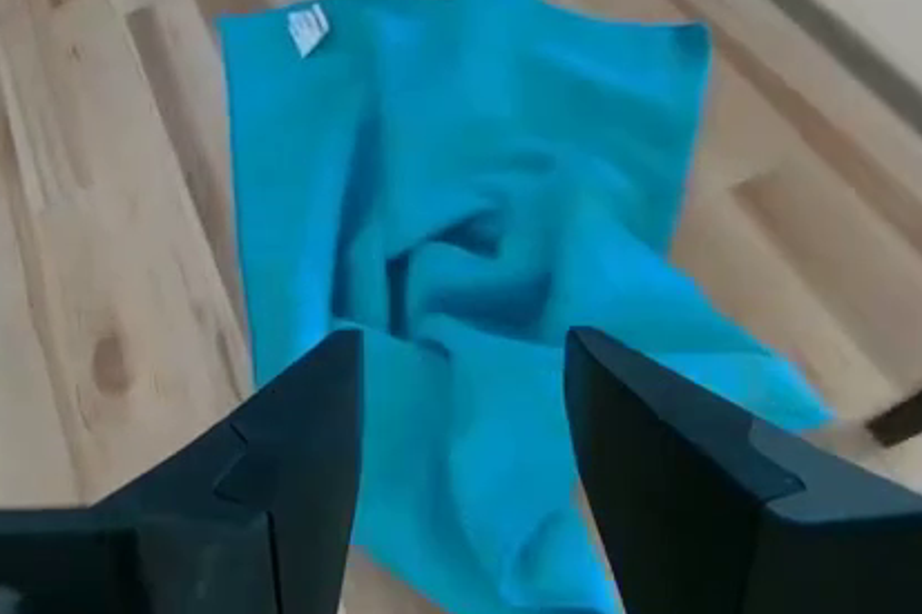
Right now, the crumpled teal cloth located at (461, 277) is 19.4 cm from the gripper tips.
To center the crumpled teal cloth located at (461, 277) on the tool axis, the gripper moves 1.2 cm right and 6.7 cm down.
